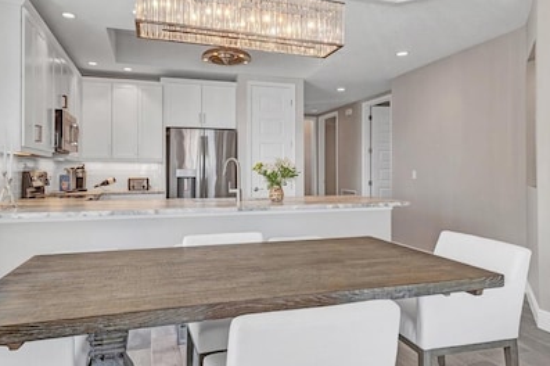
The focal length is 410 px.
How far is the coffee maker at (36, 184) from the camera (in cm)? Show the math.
Edge pixels: (35, 169), (35, 197)
True size ≈ 27.7 cm
Size in pixels = 197 − 169 = 28 px
Distance from the camera = focal length × true size / size in pixels = 410 × 27.7 / 28 = 405.6 cm
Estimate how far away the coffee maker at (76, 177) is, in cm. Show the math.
Edge pixels: (76, 165), (76, 191)
True size ≈ 33.2 cm
Size in pixels = 191 − 165 = 26 px
Distance from the camera = focal length × true size / size in pixels = 410 × 33.2 / 26 = 523.5 cm
